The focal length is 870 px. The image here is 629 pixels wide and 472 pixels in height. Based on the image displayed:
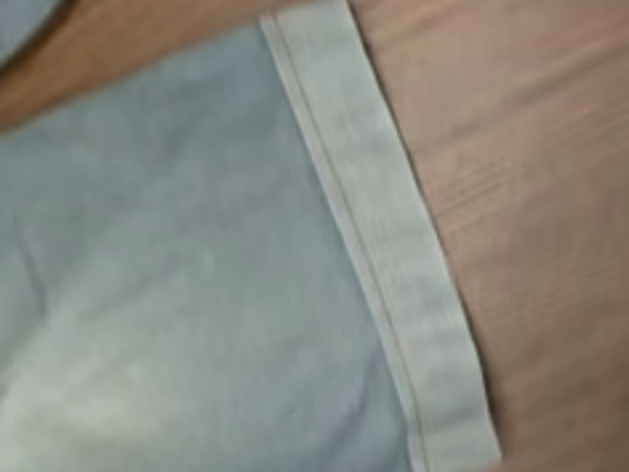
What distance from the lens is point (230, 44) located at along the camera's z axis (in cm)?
36.9

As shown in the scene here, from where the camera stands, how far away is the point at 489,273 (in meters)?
0.35

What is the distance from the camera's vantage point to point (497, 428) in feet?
1.13

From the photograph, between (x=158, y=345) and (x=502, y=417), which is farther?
(x=158, y=345)

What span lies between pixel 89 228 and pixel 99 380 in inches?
2.74

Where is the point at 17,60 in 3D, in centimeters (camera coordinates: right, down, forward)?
(-13.9, -8.3, 39.3)

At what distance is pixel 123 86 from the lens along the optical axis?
379 mm

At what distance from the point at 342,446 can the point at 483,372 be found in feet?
0.21

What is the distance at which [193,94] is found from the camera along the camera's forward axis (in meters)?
0.37

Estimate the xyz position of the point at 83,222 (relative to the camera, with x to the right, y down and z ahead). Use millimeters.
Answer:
(-105, -6, 384)

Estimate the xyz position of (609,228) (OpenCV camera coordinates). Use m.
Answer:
(0.106, -0.002, 0.337)

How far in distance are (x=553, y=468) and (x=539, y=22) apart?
0.548 feet

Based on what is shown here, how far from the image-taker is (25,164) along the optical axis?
0.39m

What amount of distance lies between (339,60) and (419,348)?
4.69 inches

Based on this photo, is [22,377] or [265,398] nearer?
[265,398]

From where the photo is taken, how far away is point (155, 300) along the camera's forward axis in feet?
1.24

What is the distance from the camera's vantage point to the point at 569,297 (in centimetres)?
34.0

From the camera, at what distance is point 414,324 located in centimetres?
35.1

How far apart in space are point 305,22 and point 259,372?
14.5 cm
